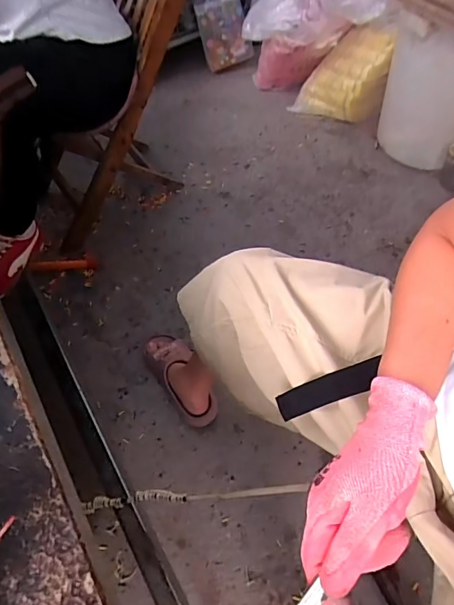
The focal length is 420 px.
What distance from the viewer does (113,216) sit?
4.187 ft

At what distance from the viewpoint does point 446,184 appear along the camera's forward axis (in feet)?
4.150

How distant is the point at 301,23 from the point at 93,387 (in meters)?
1.161

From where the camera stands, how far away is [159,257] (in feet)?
3.906

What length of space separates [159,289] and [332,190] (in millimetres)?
591

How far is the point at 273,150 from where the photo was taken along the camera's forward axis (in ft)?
4.532

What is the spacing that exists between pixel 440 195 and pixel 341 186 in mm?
297

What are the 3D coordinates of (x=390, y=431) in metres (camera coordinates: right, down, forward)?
(0.112, 0.088, 0.293)

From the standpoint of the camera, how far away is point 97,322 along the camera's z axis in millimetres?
1081

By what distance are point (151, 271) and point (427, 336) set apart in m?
0.917

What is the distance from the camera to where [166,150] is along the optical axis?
1395mm

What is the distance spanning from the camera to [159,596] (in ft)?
2.128

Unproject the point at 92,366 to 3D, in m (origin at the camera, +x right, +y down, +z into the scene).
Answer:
(-0.321, 0.153, 1.018)

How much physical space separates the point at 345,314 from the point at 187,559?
58.0cm

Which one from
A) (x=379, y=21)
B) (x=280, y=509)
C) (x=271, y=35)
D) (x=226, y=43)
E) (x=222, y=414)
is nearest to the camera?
(x=280, y=509)

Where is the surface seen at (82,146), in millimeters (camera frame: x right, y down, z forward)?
(-348, -375, 1013)

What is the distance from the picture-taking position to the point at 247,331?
60.1cm

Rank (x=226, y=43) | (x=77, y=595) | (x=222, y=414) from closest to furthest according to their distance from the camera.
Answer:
(x=77, y=595), (x=222, y=414), (x=226, y=43)

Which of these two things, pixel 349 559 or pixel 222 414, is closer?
pixel 349 559

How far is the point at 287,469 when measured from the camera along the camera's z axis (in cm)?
88.0

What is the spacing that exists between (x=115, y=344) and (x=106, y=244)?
33.3cm

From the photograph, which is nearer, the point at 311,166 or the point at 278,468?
the point at 278,468

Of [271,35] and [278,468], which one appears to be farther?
[271,35]
